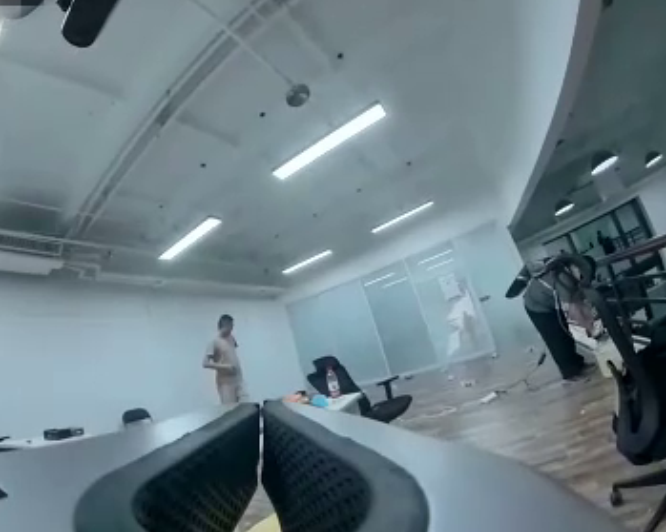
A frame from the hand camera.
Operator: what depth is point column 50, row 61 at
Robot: 1211 mm
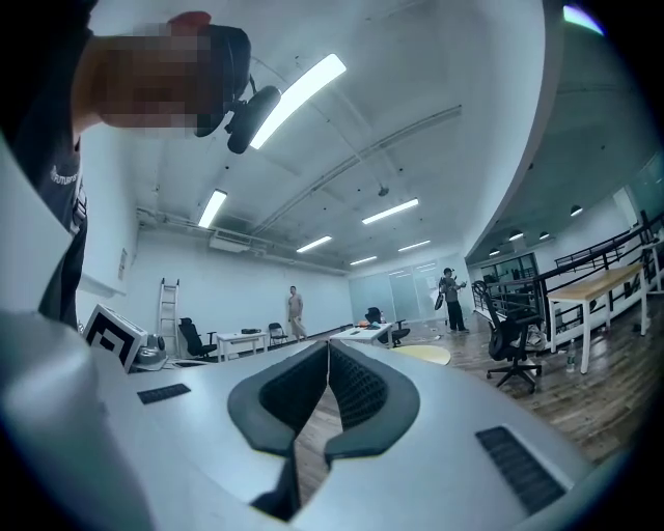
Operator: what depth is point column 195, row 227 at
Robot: 3134 mm
